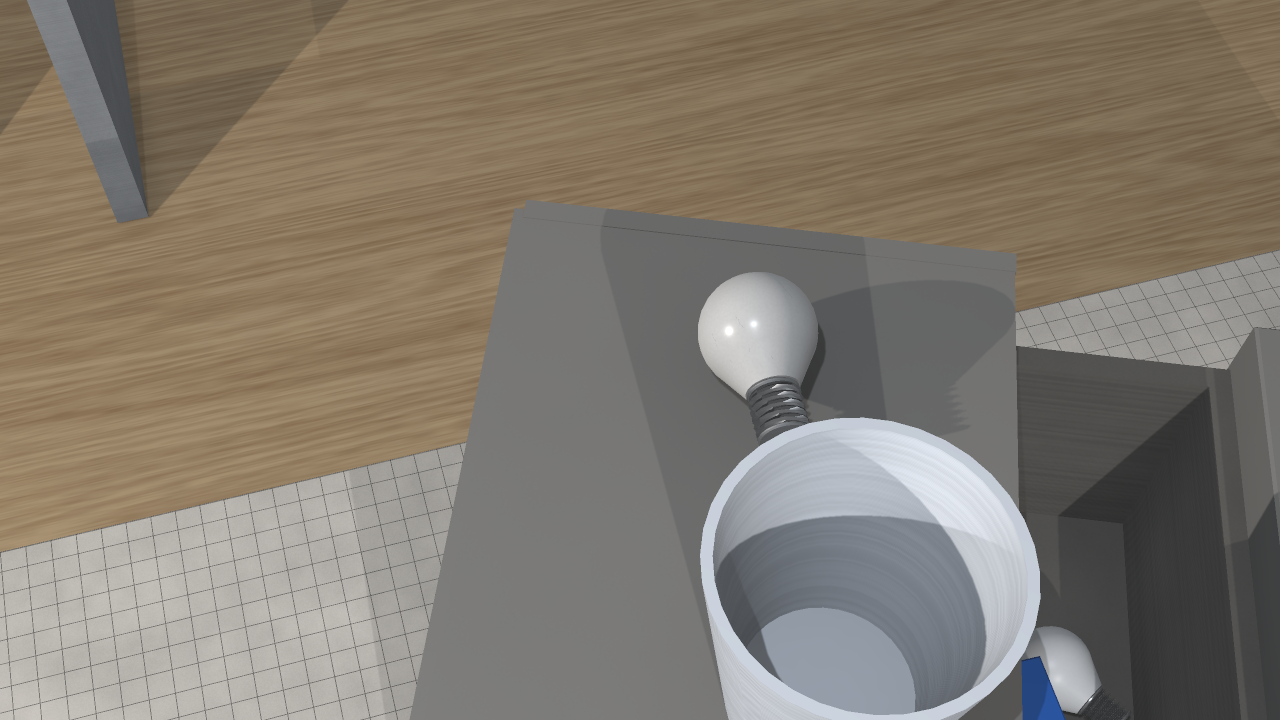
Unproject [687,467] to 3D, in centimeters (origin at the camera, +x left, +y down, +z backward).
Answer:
(-1.5, 3.3, -48.3)

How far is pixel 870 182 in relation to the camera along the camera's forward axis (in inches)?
86.73

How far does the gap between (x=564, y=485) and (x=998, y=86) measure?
1963 millimetres

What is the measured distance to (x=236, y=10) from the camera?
7.708ft

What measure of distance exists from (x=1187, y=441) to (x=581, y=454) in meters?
0.229

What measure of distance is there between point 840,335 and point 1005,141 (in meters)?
1.826

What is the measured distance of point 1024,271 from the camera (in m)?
2.126

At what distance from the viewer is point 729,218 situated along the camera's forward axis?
2.161 meters

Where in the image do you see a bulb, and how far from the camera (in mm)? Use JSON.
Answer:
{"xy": [761, 346], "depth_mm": 470}

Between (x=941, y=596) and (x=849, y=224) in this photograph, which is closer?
(x=941, y=596)

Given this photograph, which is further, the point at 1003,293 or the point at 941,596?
the point at 1003,293

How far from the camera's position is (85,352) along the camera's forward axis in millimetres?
2012

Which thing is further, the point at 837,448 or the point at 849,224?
the point at 849,224

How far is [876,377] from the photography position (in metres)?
0.503

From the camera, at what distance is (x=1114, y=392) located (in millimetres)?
556

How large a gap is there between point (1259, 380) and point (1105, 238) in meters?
1.706

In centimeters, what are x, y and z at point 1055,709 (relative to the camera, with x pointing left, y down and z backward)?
(-13.8, 11.6, -52.1)

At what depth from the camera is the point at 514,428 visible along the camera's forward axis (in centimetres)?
48.9
